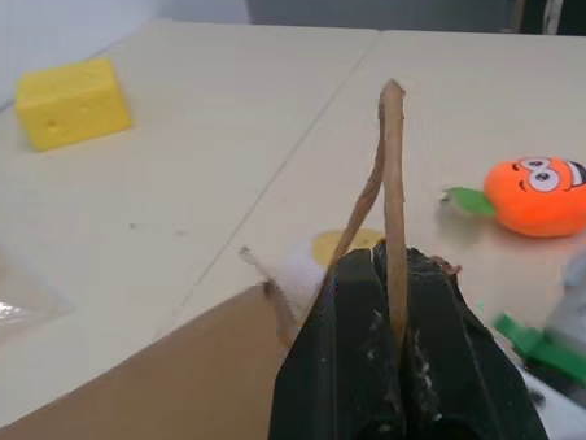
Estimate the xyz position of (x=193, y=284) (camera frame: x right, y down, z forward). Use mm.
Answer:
(-70, 46, 368)

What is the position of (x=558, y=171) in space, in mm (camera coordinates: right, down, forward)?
(180, -33, 331)

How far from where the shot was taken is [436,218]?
1.244 ft

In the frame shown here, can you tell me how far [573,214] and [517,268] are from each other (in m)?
0.05

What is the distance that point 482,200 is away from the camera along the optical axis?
353mm

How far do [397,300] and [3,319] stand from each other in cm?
37.1

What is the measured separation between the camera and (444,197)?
395mm

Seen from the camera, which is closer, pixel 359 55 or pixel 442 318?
pixel 442 318

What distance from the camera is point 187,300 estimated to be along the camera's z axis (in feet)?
1.17

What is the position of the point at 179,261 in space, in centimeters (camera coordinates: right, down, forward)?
(-8.4, 3.1, 38.9)

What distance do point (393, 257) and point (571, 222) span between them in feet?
1.00

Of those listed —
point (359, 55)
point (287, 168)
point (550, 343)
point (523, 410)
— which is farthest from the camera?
point (359, 55)

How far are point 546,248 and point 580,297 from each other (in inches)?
6.11

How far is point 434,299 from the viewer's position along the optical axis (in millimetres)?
69

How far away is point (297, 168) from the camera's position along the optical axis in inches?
18.26

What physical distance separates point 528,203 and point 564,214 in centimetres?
2.4

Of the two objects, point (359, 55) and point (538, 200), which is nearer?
point (538, 200)

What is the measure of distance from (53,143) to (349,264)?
0.55m

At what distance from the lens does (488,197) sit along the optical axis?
355 mm

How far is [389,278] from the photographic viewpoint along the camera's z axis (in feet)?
0.24

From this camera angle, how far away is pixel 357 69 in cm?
61.2

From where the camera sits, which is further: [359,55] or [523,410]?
[359,55]

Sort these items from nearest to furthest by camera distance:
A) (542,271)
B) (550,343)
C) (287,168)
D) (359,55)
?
(550,343)
(542,271)
(287,168)
(359,55)
